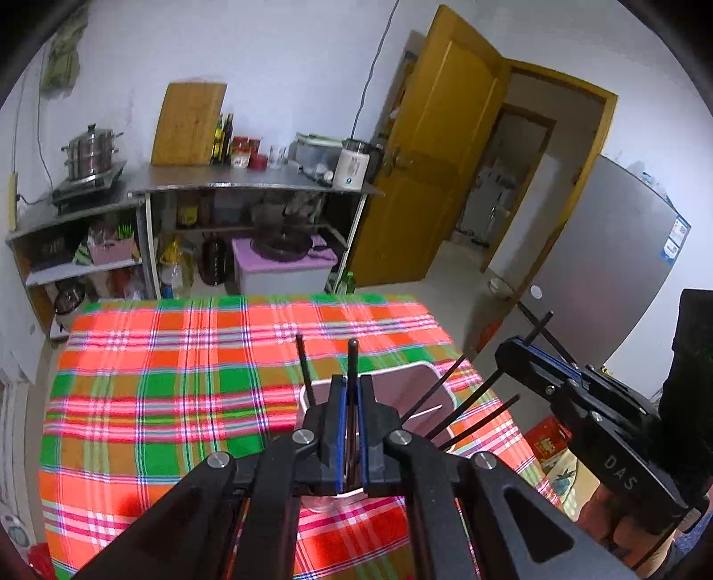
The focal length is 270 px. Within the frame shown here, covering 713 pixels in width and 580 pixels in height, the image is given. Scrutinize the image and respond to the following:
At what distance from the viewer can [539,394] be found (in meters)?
0.115

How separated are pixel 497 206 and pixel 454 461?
14.182 ft

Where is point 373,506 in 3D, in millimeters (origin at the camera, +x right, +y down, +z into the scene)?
(24, 236, 273)

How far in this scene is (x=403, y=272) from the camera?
6.833ft

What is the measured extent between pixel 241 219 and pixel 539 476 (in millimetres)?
1606

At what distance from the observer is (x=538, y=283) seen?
97.7 centimetres

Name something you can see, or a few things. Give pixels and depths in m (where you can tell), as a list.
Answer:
- yellow door (437,179): 1.580 m
- thin black utensil (352,357)
- grey fridge (624,277)
- pink basket (428,373): 0.287 m

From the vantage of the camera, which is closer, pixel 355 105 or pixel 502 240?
pixel 355 105

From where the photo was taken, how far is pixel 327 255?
1471 millimetres

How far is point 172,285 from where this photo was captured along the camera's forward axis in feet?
3.859

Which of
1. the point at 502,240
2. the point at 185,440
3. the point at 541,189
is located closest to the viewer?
the point at 185,440

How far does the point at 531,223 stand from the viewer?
232.5cm

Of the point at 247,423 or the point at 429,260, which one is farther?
the point at 429,260

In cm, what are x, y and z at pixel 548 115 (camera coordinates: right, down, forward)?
(200.7, -202.2, 170.3)

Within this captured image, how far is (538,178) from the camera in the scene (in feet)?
6.920

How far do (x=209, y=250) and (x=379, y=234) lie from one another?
1036 millimetres

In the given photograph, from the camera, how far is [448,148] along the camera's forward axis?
1.438 meters

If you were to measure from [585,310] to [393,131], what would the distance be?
4.088 ft
